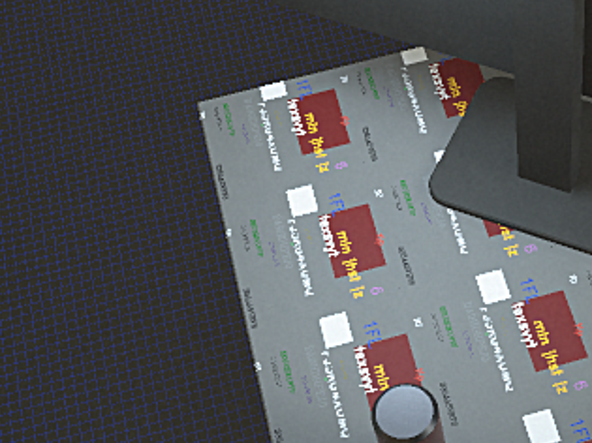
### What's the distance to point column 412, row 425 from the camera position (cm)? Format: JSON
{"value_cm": 92.3}

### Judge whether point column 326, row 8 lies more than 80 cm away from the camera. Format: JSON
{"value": true}

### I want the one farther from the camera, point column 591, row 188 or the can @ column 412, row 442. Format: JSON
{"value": "point column 591, row 188"}

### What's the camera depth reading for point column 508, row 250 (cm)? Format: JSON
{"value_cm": 114.9}

